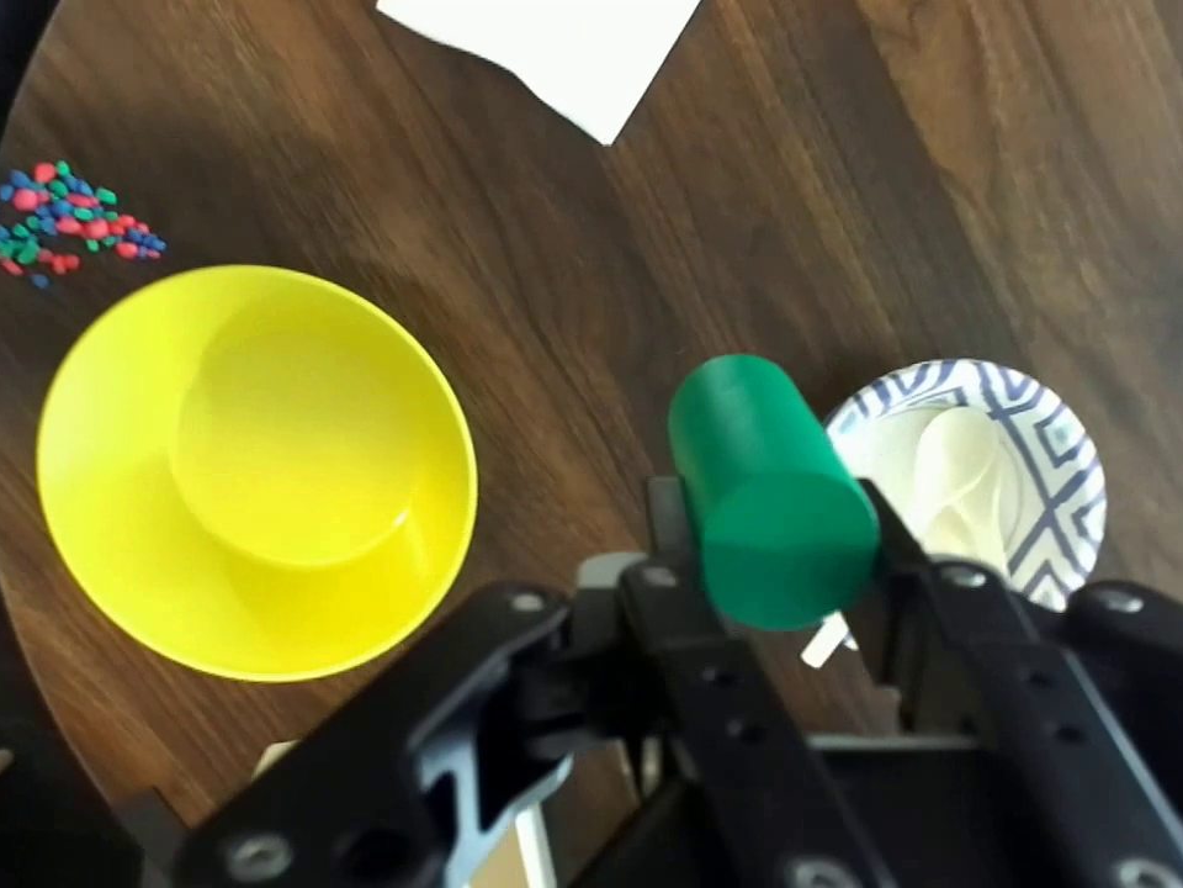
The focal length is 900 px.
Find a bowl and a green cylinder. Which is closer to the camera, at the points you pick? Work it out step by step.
Bowl: pixel (291, 445), depth ~ 43.1 cm
Green cylinder: pixel (753, 424), depth ~ 15.4 cm
Depths: 15.4 < 43.1
Answer: green cylinder
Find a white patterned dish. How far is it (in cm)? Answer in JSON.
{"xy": [1067, 493], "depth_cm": 43.6}
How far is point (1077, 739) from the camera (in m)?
0.088
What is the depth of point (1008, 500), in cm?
44.4
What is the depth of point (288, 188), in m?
0.410
